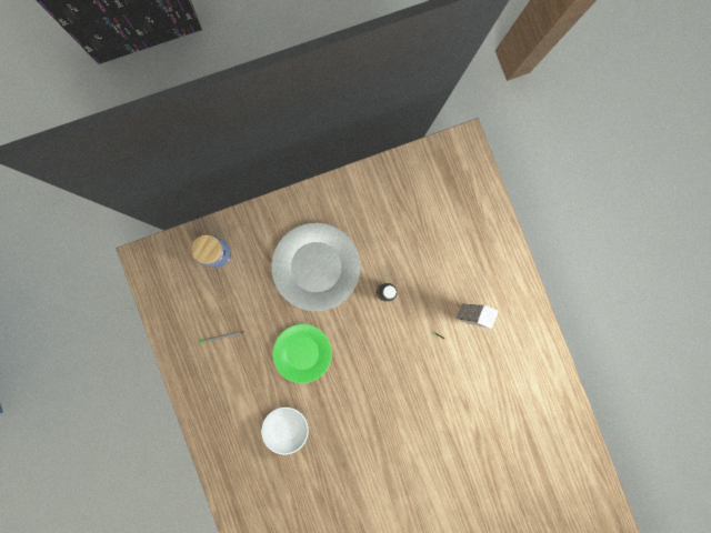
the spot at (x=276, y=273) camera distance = 139 centimetres
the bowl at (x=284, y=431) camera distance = 137 centimetres
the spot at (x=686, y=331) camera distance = 221 centimetres
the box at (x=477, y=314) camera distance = 125 centimetres
